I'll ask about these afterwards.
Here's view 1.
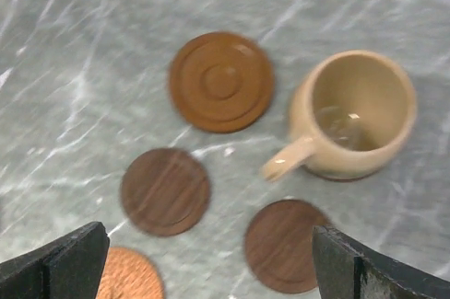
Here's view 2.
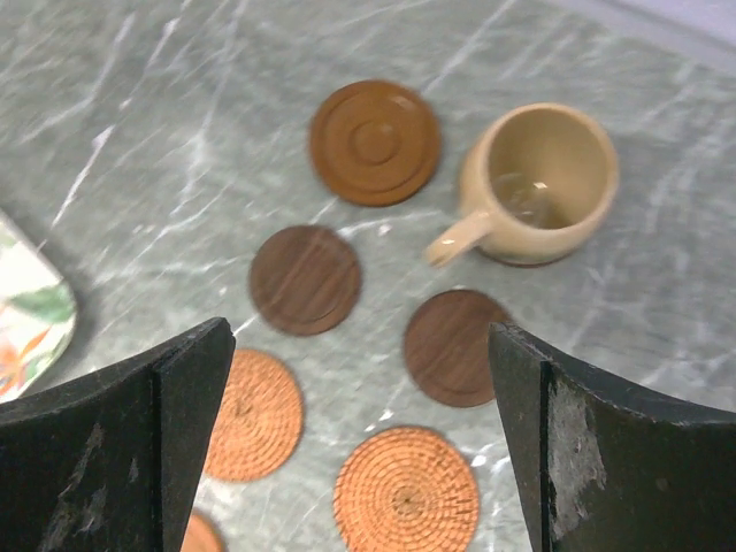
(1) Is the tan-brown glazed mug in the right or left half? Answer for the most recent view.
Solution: Right
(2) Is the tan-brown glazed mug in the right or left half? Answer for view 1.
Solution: Right
